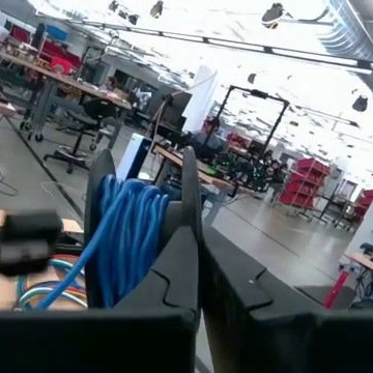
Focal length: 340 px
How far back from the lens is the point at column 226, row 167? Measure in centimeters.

About 353.5 cm.

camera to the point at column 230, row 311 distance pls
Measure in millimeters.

67 mm, roughly.

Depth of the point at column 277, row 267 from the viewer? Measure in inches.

I'd estimate 144.4 in.

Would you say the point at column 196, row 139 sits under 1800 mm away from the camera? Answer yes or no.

No

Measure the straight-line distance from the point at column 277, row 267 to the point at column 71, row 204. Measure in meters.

The distance is about 2.263 m.

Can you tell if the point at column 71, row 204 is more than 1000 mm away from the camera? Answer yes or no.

Yes

